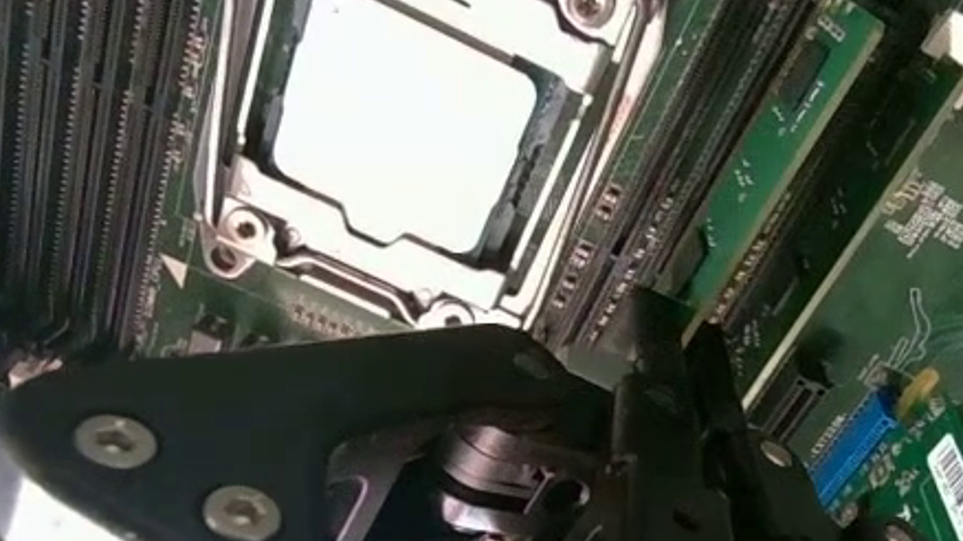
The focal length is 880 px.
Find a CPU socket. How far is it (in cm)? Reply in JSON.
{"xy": [438, 69], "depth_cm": 15.7}
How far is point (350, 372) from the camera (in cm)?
9.8
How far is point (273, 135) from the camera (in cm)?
16.8
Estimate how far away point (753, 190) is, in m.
0.154
